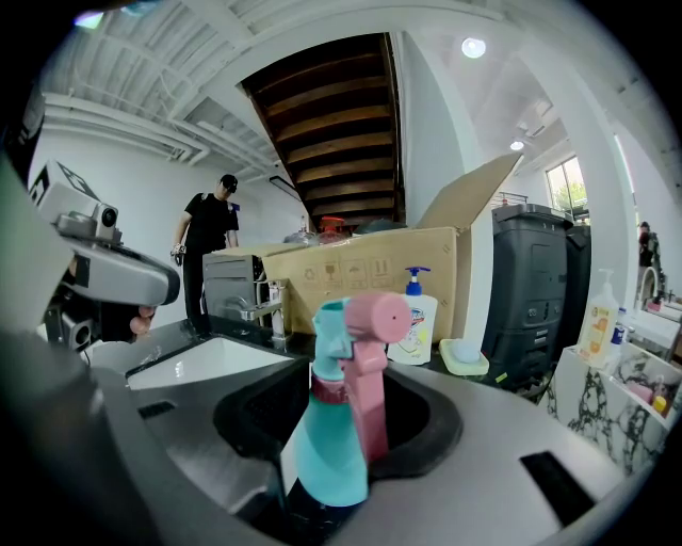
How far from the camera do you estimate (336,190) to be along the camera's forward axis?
186.0cm

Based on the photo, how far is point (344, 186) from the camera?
1.822 m

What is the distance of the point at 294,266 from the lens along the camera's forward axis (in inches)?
16.54

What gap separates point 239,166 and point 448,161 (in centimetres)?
284.9

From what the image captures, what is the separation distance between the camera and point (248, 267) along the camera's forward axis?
0.743 meters

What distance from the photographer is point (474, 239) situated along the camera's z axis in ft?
1.489

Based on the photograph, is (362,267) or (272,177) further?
(272,177)

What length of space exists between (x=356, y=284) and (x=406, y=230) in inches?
6.32

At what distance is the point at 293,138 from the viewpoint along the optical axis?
1274 millimetres

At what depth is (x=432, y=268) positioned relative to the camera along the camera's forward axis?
12.10 inches

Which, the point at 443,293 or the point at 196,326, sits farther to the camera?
the point at 196,326

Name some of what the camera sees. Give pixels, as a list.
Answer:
- spray bottle [333, 458]

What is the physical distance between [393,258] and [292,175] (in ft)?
6.170

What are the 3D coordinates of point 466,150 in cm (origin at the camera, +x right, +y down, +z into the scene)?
(47.8, -48.2, 42.5)

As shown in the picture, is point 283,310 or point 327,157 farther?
point 327,157

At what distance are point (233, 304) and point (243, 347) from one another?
0.523 m

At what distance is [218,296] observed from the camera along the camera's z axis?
2.735ft

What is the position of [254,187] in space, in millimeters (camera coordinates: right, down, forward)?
(-1586, -1644, 2508)
